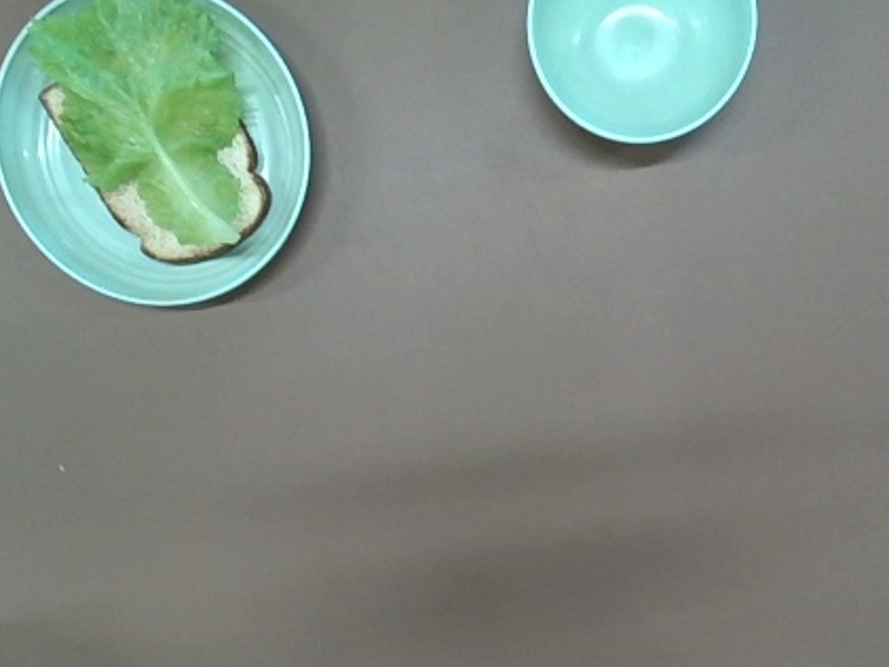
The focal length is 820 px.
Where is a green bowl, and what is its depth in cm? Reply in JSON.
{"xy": [642, 26], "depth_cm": 51.5}
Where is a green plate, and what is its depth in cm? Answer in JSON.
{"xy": [30, 188], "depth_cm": 52.3}
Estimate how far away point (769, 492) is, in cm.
58.2
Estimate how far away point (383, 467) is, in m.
0.58
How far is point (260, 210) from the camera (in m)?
0.53
